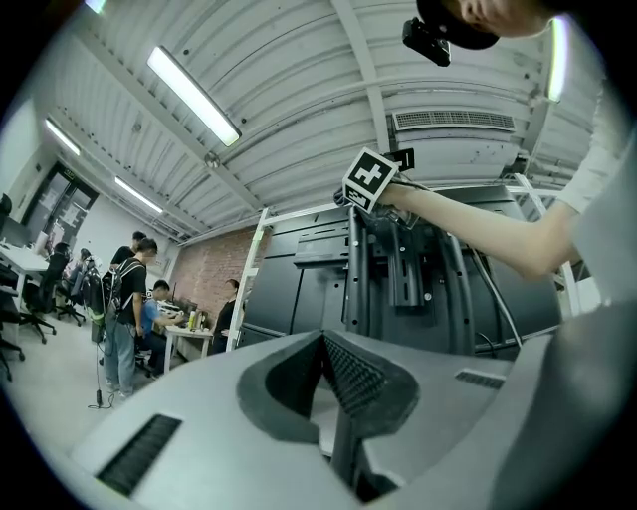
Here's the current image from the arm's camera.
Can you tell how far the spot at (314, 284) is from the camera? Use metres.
0.512 metres

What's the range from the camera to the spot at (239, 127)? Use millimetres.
1255 millimetres

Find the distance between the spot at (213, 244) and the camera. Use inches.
112.4 inches

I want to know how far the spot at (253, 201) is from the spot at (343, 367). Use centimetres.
266.9 centimetres

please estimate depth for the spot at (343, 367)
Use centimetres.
8.0 centimetres

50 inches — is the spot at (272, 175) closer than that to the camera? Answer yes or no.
no

